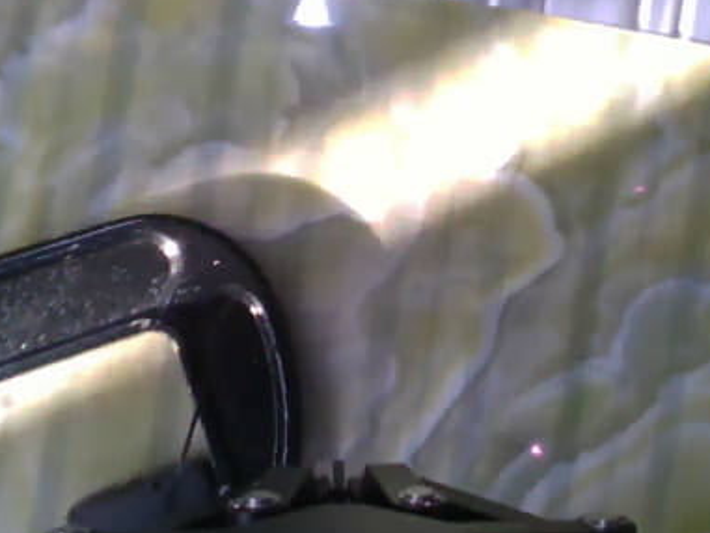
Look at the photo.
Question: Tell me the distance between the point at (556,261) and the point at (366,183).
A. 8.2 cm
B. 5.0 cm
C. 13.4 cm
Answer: A

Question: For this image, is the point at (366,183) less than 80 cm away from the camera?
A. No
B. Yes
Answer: B

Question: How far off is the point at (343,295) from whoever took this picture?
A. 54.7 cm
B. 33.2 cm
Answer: B

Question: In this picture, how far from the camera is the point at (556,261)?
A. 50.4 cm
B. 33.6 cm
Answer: B

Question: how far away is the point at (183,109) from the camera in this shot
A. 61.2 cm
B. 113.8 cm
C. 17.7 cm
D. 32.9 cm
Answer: D

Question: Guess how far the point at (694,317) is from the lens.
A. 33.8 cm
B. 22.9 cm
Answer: A

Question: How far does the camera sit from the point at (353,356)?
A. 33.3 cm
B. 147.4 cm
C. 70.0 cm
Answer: A

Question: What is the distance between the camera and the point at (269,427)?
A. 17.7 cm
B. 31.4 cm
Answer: B

